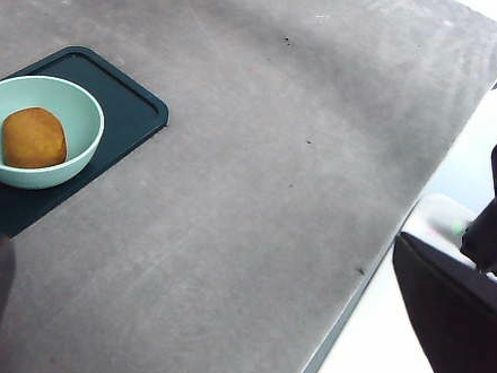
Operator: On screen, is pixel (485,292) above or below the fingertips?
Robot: below
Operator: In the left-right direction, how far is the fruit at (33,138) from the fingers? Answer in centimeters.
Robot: left 15.6
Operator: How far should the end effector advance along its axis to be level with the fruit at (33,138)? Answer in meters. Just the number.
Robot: 0.324
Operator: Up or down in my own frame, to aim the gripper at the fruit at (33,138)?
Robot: down
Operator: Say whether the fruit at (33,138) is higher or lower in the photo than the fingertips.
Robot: higher
